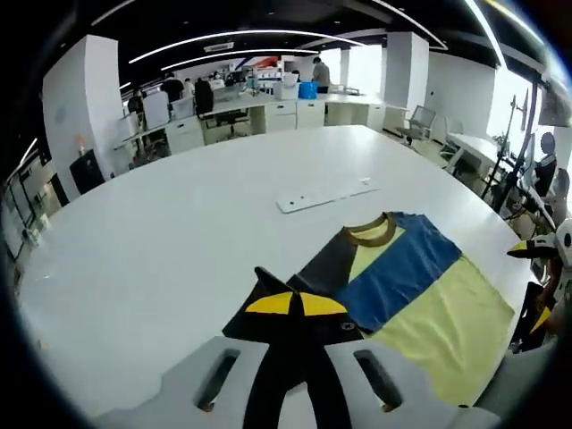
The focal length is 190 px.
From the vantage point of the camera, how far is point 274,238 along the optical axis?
1.197ft

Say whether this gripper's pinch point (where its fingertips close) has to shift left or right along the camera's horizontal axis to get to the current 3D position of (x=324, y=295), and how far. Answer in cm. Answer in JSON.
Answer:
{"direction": "right", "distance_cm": 4.9}

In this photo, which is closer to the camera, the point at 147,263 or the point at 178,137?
the point at 147,263

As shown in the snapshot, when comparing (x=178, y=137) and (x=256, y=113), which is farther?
(x=256, y=113)

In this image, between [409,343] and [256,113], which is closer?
[409,343]

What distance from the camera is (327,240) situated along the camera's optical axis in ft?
1.17

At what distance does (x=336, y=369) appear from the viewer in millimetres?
43

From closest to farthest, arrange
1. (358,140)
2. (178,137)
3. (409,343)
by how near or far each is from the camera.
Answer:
(409,343)
(358,140)
(178,137)

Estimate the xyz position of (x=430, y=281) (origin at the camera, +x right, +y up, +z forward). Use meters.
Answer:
(0.250, -0.125, 0.266)

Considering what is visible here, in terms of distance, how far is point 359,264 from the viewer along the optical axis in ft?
1.02

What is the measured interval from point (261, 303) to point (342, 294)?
0.21 metres

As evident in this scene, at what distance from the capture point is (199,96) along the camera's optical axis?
1.60 m

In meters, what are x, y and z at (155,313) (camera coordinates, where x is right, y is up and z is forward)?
(-0.235, -0.171, 0.224)

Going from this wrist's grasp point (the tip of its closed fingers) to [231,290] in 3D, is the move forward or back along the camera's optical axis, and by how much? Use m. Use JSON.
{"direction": "forward", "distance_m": 0.151}

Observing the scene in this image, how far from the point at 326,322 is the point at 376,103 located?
3322mm

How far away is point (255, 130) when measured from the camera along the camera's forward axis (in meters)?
2.63

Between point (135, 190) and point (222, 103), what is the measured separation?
2527 mm

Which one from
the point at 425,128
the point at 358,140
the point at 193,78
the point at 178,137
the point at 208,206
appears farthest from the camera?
the point at 193,78

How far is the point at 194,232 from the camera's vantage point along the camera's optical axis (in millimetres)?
373

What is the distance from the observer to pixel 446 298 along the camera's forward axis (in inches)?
9.16

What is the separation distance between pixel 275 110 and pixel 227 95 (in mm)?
1589

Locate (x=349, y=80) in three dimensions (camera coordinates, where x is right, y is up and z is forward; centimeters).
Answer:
(181.1, 437.0, 497.2)

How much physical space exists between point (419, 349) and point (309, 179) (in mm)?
485

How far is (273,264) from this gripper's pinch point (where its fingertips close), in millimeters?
200

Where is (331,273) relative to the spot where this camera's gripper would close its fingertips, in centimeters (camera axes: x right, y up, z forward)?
(6.3, -5.0, 17.4)

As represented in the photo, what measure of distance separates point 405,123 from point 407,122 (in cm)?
4.6

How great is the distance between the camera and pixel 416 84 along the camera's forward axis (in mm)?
2885
